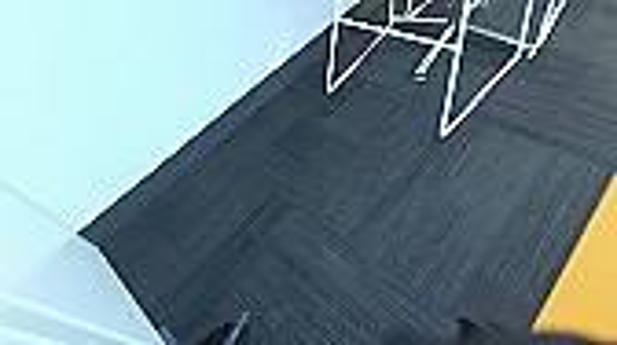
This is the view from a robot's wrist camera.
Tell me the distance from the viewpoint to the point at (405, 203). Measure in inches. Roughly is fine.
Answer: 39
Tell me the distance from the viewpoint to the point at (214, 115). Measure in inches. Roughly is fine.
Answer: 51
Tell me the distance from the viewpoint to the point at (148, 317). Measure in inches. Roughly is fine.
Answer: 37
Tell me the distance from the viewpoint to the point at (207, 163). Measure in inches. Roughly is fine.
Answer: 50
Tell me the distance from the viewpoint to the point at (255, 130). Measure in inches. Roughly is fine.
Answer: 52
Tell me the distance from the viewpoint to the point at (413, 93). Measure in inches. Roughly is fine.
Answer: 50
